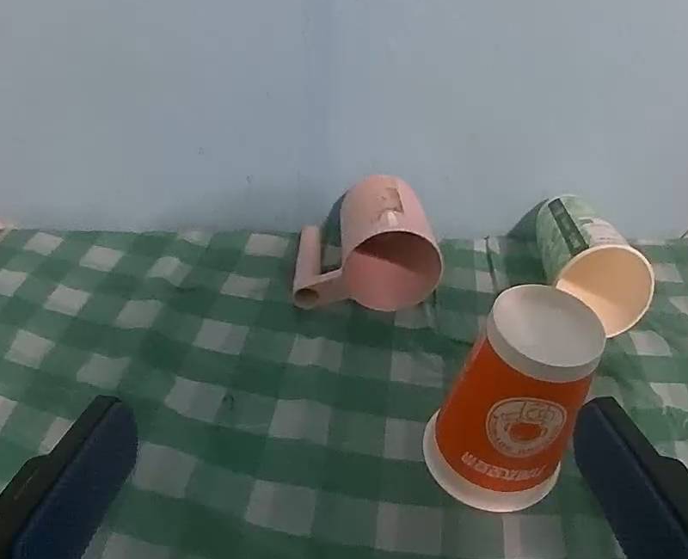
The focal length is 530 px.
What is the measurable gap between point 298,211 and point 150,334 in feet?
0.593

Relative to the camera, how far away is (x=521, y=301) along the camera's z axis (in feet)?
0.827

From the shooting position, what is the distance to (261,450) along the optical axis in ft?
0.985

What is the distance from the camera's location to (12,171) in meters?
0.435

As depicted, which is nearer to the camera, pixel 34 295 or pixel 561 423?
pixel 561 423

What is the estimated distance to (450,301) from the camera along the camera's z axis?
41.9 centimetres

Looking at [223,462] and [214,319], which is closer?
[223,462]

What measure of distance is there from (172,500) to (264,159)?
291 mm

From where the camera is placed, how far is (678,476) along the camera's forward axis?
7.5 cm

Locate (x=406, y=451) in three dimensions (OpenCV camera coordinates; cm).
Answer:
(3.7, 10.4, 30.7)

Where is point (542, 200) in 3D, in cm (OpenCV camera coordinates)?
(19.2, -7.4, 48.2)

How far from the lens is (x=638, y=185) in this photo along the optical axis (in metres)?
0.475

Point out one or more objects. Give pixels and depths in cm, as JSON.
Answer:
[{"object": "straight handle", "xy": [309, 261], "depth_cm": 42.4}]

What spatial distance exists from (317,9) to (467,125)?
162mm

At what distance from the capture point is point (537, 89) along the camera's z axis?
1.360 feet

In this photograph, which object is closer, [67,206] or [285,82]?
[285,82]

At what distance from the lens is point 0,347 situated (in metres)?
0.334

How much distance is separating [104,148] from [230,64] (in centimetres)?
14.0
